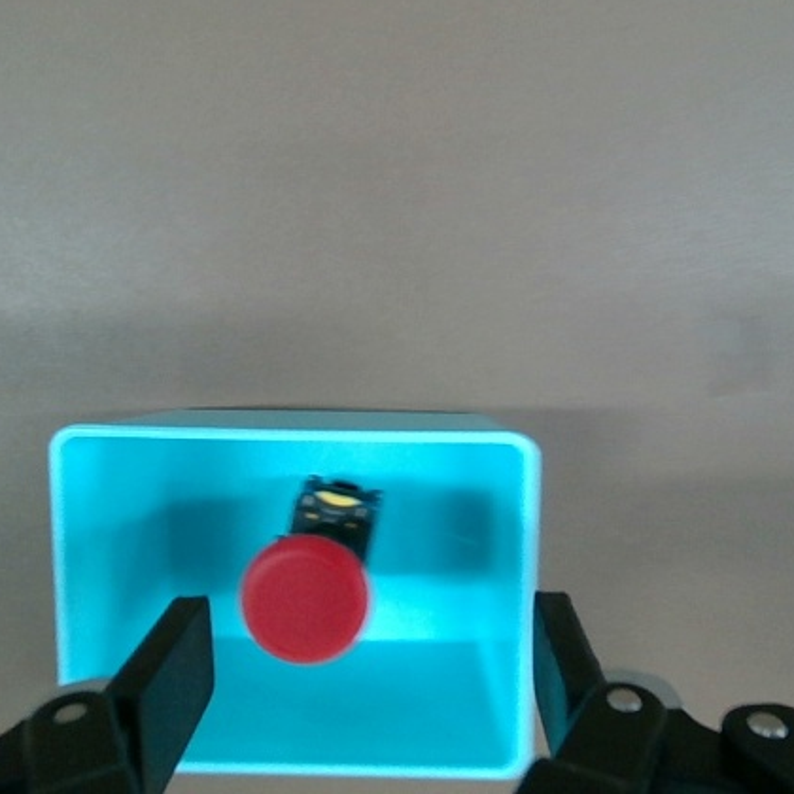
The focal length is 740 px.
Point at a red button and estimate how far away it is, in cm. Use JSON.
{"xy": [307, 585], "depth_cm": 20.9}
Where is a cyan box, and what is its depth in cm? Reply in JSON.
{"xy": [169, 500], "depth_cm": 28.4}
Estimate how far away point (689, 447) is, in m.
0.28
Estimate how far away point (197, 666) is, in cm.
14.6
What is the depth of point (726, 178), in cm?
27.4
